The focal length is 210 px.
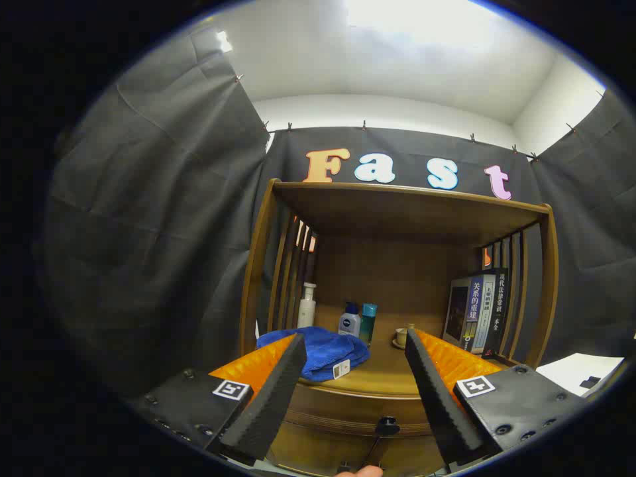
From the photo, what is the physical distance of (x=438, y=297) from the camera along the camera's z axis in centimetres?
61.9

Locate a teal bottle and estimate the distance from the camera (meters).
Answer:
(368, 322), 0.581 meters

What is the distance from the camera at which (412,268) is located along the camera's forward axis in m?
0.675

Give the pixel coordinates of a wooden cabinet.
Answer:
(549, 278)

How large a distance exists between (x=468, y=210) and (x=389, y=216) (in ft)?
0.621

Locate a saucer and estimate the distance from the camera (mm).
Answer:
[401, 338], 558 mm

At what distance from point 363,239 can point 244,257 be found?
0.744 metres

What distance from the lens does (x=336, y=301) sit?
0.721 m

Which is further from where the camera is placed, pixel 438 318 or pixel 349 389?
pixel 438 318

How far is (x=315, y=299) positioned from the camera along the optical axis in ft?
2.439

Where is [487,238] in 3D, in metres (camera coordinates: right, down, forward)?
(0.489, -0.003, 0.480)

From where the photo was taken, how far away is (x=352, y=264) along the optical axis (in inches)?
29.13

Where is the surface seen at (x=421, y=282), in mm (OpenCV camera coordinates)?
(346, 175, 653)

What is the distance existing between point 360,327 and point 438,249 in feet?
1.345

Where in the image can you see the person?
[364,474]

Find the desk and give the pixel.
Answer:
(385, 381)

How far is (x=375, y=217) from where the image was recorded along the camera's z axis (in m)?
0.519

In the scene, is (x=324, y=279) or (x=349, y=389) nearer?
(x=349, y=389)

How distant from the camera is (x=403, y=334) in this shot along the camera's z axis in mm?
559

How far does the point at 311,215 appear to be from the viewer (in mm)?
598

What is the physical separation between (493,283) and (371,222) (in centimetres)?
38.6
